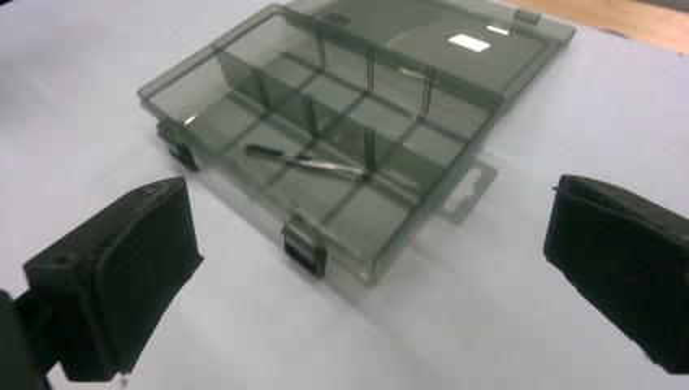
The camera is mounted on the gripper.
<question>Please report the distance between the lens and the box at (342, 122). I need it in inches. Answer in JSON.</question>
<answer>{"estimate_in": 8.5}</answer>
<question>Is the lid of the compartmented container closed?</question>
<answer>No, it is open.</answer>
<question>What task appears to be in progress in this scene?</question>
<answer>The gripper appears to be about to pick up an item from, or place one into, the open compartmented container.</answer>
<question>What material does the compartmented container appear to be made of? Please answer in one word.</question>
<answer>Plastic</answer>
